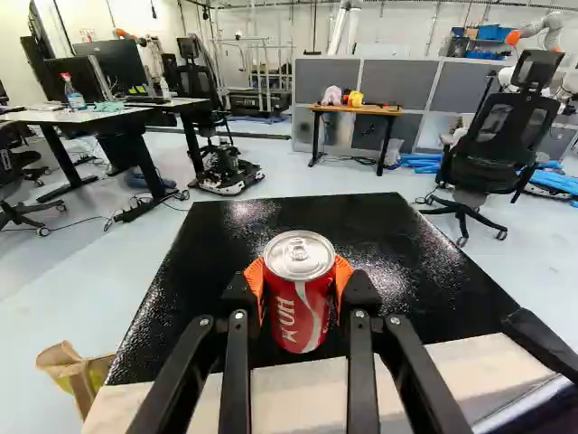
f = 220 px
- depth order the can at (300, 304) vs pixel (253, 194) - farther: Pixel (253, 194)
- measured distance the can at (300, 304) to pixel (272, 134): 4.32 meters
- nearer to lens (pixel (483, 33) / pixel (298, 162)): Pixel (298, 162)
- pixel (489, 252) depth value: 1.53 meters
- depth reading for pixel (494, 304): 0.27 meters
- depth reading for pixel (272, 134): 4.06 meters
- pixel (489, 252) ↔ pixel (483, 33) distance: 7.01 meters
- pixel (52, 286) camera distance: 1.24 meters
